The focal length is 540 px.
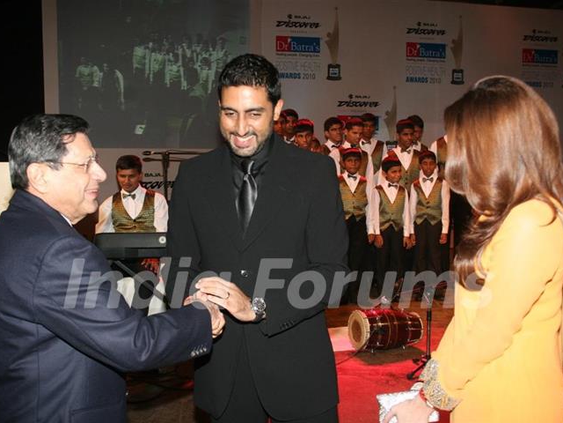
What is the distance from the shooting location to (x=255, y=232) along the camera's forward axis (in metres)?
2.03

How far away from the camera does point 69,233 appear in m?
1.63

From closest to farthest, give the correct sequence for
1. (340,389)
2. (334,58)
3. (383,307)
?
1. (340,389)
2. (383,307)
3. (334,58)

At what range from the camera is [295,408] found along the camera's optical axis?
6.54 feet

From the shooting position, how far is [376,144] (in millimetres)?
8906

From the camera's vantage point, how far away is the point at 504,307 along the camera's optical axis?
1440 millimetres

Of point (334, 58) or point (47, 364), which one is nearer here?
point (47, 364)

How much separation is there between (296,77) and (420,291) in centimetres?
439

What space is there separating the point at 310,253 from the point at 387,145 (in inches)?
321

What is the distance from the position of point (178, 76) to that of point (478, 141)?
308 inches

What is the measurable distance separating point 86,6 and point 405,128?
5273 millimetres

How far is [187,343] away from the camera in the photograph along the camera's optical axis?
5.84 feet

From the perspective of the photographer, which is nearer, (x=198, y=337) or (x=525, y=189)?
(x=525, y=189)

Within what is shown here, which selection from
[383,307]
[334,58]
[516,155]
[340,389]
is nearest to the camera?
[516,155]

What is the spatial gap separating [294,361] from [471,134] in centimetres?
105

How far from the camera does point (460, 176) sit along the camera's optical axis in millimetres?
1582

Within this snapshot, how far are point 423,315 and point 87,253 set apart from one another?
547cm

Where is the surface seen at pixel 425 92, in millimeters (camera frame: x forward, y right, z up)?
(10068, 2693, 2215)

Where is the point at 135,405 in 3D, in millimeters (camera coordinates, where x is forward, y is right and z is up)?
(4162, -1137, -1505)

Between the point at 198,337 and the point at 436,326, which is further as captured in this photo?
the point at 436,326

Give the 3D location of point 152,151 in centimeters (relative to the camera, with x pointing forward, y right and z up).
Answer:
(864, -208, 97)

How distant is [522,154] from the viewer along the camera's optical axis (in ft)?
4.86

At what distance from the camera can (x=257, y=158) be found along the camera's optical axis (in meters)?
2.16
